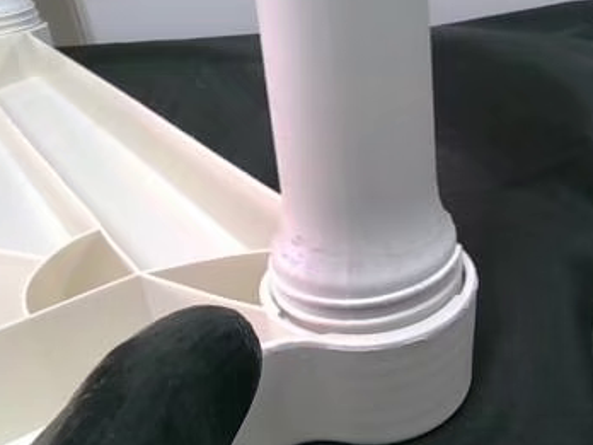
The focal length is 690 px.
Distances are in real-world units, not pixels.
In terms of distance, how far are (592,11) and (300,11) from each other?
458mm

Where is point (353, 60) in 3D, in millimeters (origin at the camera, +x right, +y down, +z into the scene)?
(11, -30, 131)

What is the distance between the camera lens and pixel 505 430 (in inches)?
6.33

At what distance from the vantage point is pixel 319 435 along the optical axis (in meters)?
0.163

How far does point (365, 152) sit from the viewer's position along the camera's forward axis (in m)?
0.138

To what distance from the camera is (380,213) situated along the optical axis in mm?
144

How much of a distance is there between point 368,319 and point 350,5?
0.208 ft

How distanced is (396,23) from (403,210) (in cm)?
3.8

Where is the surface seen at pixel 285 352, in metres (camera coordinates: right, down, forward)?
(-0.002, 0.029, 0.151)

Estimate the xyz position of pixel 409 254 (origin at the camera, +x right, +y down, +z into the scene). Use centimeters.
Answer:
(2.5, 0.7, 14.7)

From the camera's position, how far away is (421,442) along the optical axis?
0.531 feet

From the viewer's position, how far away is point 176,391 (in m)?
0.075

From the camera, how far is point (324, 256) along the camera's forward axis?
0.487 feet

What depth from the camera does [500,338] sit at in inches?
7.52

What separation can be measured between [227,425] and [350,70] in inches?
2.85

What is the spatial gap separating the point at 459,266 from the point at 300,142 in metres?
0.048

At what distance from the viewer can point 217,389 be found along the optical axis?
83 mm

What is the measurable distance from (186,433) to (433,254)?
8.8 cm
